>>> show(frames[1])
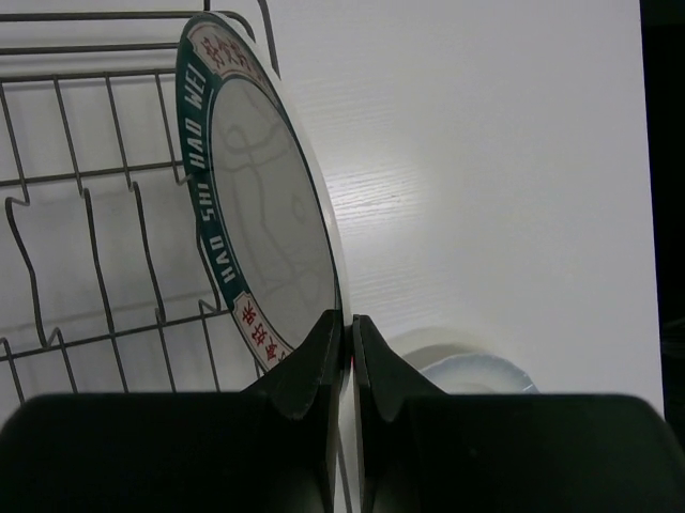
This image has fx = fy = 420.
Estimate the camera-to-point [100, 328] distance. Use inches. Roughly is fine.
Estimated at 12 inches.
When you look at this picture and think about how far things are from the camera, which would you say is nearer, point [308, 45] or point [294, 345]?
Looks like point [294, 345].
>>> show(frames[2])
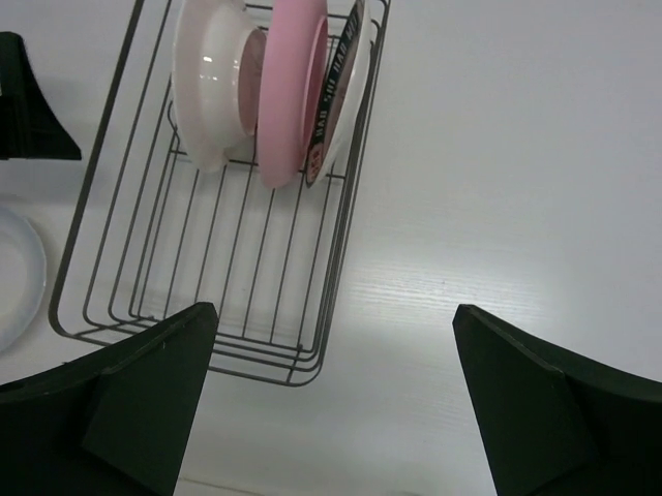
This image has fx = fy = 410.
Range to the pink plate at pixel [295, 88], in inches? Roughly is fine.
It's 12 inches away.
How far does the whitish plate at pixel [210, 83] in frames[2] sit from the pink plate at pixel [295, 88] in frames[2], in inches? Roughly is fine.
approx 3 inches
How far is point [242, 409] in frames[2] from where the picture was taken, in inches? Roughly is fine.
17 inches.
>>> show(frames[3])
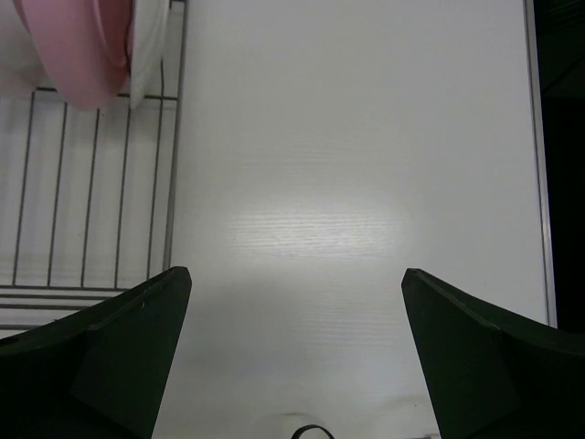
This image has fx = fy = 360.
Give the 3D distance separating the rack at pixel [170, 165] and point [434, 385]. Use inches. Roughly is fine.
It comes to 13 inches.
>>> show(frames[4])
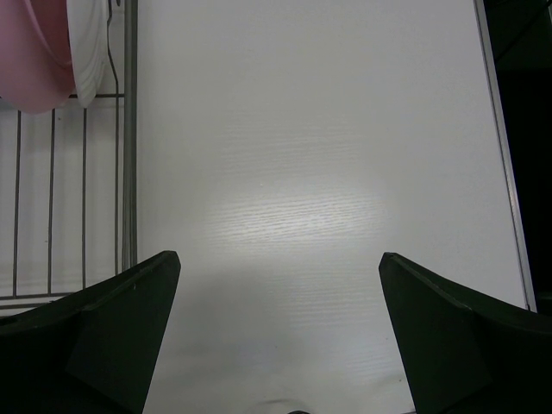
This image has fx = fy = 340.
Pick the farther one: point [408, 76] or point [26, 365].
That's point [408, 76].
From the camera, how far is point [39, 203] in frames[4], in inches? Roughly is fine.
Around 13 inches.
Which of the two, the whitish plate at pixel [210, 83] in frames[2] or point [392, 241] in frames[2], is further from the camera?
Point [392, 241] in frames[2] is the farther one.
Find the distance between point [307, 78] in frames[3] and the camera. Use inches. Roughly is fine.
About 16 inches.
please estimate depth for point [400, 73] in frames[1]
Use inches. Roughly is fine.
Somewhere near 14 inches.
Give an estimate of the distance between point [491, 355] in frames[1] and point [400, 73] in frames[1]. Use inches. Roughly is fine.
That's roughly 10 inches.
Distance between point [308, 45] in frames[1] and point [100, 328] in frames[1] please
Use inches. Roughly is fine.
~10 inches
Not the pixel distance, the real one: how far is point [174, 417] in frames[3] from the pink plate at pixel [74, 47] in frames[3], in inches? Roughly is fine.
~13 inches
